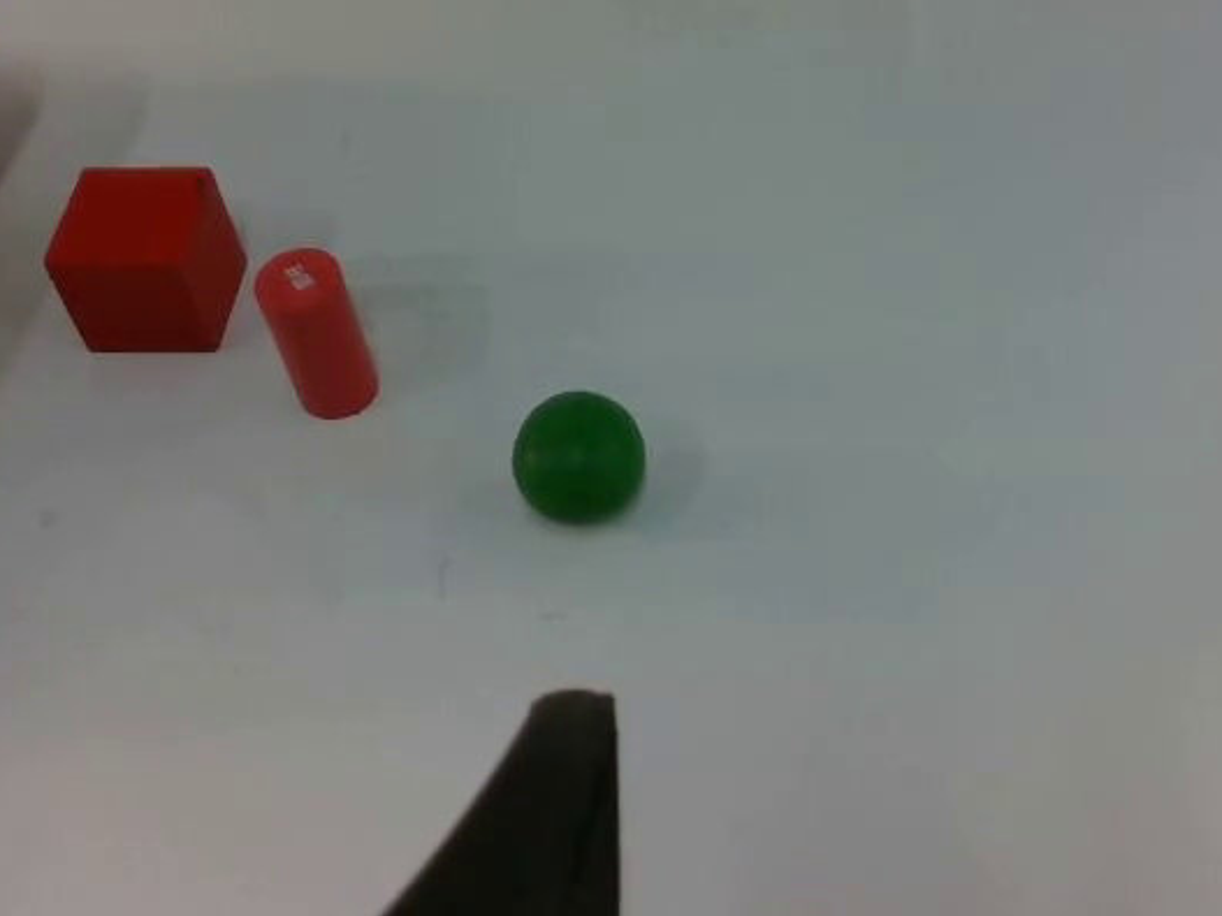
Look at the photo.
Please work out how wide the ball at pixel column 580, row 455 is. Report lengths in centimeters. 4.3
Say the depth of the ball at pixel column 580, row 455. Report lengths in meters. 0.448
